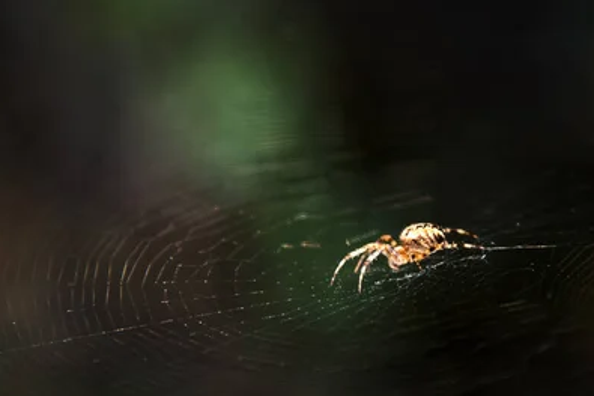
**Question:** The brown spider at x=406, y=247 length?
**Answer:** 1.0 inches.

